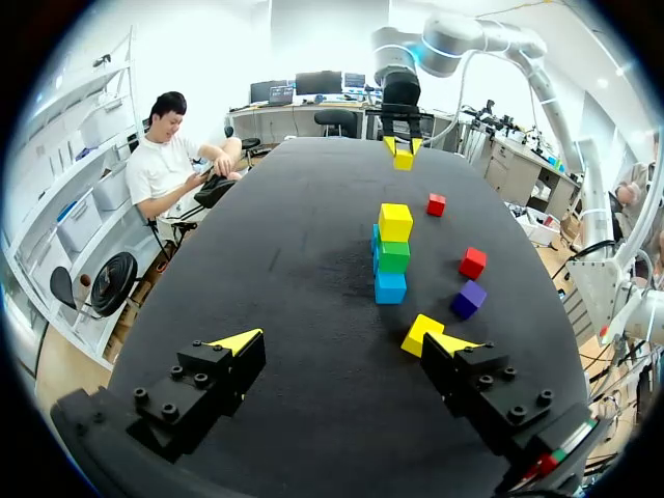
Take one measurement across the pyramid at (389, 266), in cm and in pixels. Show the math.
True size: about 11.4 cm
Edge pixels: (386, 304), (395, 203)
Size in pixels = sqrt((395 - 386)^2 + (304 - 203)^2) = 101 px
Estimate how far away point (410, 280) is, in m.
0.28
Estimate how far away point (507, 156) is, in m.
1.38
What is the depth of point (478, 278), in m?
0.28
